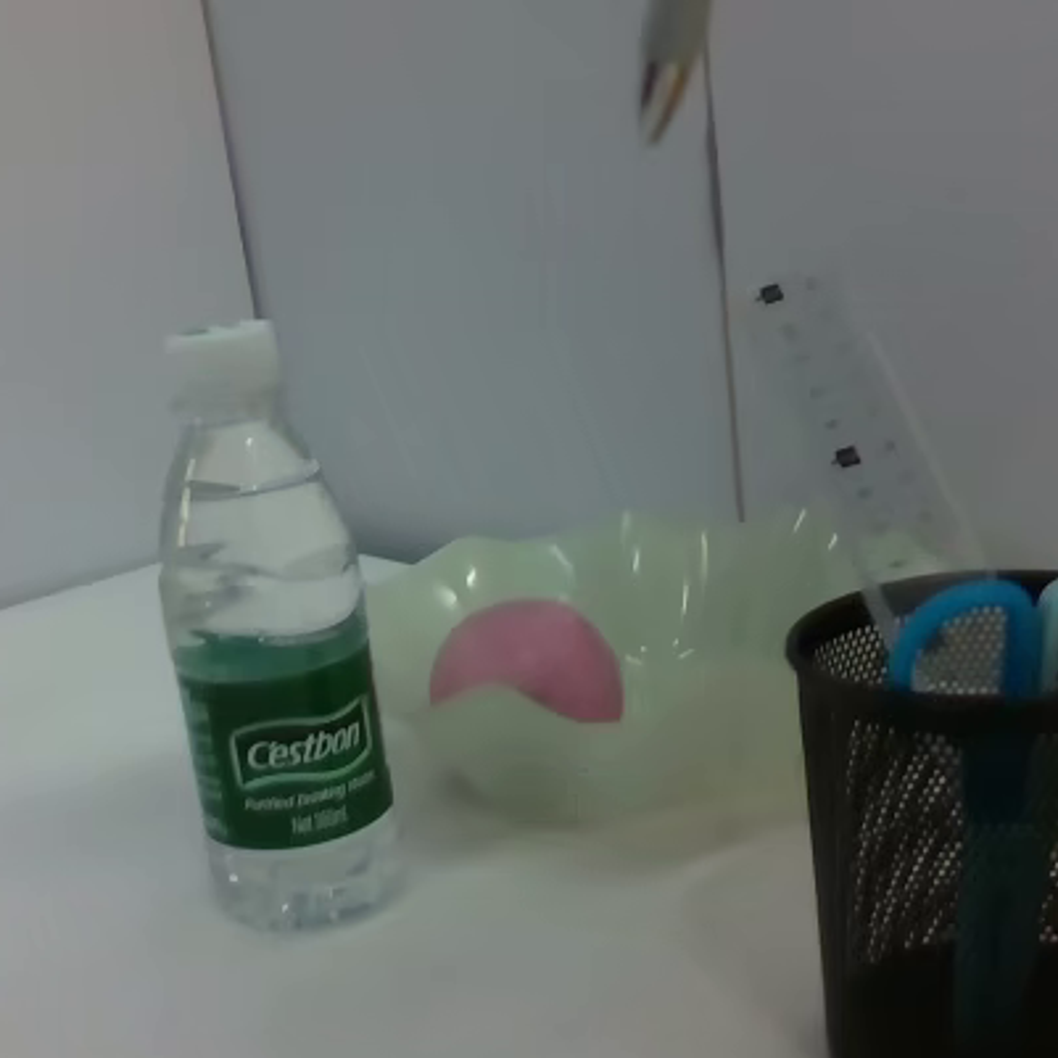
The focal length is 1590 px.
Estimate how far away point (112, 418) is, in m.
0.929
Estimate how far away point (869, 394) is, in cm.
39.1
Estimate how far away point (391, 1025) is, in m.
0.425
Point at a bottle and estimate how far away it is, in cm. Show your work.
Pixel: (259, 581)
Endpoints: (218, 330), (317, 923)
Apparent size = √((317 - 218)² + (923 - 330)²) = 601 px
Real size ≈ 17.6 cm
Depth = focal length · real size / apparent size = 1590 · 17.6 / 601 = 46.6 cm
